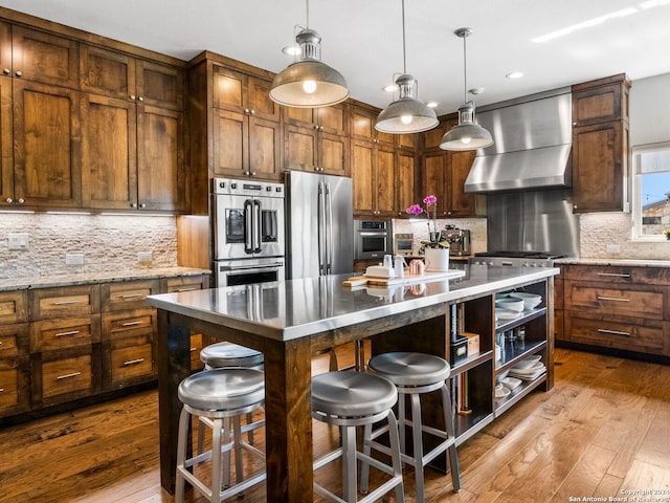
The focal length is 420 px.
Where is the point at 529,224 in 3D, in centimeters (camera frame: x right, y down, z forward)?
(234, -32, 507)

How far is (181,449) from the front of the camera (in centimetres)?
167

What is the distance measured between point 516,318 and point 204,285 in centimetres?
238

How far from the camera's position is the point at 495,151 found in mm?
5105

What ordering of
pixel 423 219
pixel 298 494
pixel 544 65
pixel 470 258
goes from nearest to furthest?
pixel 298 494 < pixel 544 65 < pixel 470 258 < pixel 423 219

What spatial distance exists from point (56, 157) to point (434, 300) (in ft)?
9.54

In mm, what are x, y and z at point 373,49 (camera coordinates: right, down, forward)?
(324, -1711, 3580)

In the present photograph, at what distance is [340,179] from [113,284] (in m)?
2.50

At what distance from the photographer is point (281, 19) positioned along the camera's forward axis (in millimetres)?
3047

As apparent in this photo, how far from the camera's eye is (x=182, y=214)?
3.80m

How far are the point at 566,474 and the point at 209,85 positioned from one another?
12.0ft

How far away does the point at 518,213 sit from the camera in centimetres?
516

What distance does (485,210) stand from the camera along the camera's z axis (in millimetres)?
5422

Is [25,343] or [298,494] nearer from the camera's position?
[298,494]

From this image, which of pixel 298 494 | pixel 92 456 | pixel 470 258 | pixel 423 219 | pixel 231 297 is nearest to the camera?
pixel 298 494

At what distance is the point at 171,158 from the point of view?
3.69m

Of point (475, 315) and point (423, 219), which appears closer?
point (475, 315)

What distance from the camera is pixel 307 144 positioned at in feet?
14.4

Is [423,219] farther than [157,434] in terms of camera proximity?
Yes

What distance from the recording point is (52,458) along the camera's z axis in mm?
2250

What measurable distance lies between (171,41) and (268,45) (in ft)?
2.51

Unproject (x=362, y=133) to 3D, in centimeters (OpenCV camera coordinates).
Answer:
(33, -140, 502)

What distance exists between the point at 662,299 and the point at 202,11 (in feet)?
14.5
